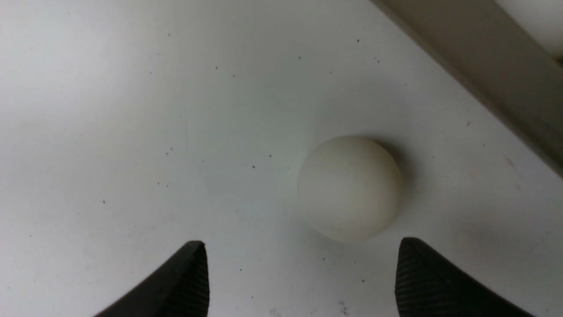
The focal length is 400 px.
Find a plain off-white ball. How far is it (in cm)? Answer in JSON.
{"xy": [350, 181], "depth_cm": 13.7}
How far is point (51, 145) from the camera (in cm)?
16.4
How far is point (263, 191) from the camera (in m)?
0.172
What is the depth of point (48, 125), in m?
0.162
